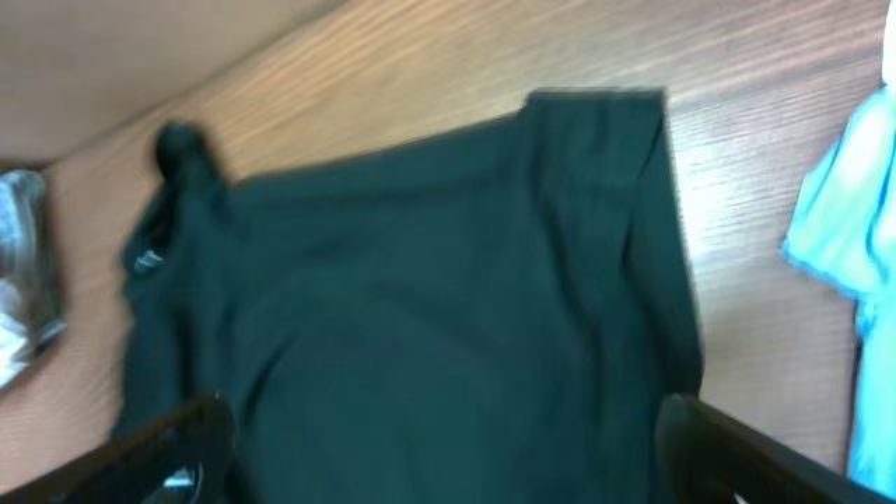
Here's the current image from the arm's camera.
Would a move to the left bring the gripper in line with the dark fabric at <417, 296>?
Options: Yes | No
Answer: Yes
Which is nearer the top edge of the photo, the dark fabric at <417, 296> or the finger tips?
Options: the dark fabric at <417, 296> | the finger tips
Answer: the dark fabric at <417, 296>
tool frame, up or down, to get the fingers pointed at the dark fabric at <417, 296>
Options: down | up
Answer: down
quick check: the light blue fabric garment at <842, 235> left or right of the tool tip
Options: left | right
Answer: right
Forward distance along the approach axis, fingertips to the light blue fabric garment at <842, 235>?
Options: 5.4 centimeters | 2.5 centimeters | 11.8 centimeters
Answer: 11.8 centimeters
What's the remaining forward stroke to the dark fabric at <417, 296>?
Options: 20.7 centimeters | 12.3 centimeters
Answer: 20.7 centimeters
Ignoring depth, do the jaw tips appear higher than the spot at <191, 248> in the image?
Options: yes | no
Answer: no
